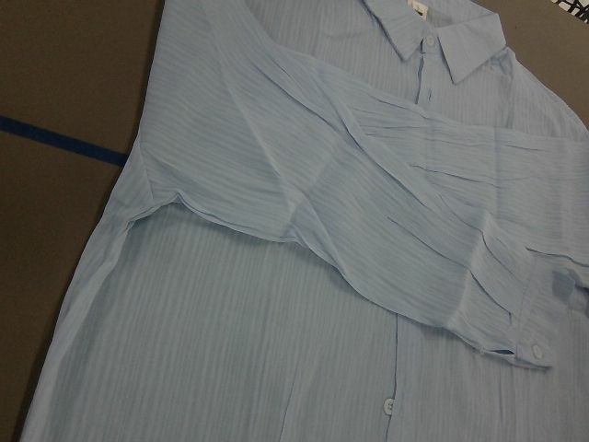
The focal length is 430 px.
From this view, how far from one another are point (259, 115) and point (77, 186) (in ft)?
0.492

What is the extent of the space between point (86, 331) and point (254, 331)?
0.112m

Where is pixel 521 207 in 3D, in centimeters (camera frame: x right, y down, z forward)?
(24.3, -1.7, 45.8)

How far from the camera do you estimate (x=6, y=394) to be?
25.1 cm

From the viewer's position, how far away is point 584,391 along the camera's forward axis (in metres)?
0.434

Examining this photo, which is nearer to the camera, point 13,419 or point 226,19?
point 13,419

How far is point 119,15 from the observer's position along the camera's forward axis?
332 mm

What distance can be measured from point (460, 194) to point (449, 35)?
0.186m

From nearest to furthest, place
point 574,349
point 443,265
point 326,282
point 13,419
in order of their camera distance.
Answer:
point 13,419, point 326,282, point 443,265, point 574,349

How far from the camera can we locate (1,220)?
269mm

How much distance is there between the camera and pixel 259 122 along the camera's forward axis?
35.6 centimetres

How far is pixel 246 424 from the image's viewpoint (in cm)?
29.8

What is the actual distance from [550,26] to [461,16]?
0.166 metres

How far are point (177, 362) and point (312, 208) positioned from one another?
0.515 ft

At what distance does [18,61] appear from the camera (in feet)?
0.967

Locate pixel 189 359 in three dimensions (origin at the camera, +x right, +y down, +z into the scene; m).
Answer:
(-0.073, 0.093, 0.294)

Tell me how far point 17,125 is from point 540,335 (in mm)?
485

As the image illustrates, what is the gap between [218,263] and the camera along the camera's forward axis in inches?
12.48

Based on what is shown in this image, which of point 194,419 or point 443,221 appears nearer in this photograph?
point 194,419

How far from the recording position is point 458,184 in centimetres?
42.9

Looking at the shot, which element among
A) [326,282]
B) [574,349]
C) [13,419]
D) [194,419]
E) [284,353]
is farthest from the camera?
[574,349]

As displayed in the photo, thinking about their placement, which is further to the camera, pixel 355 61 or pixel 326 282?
pixel 355 61

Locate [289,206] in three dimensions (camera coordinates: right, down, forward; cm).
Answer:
(-0.4, -1.4, 34.7)
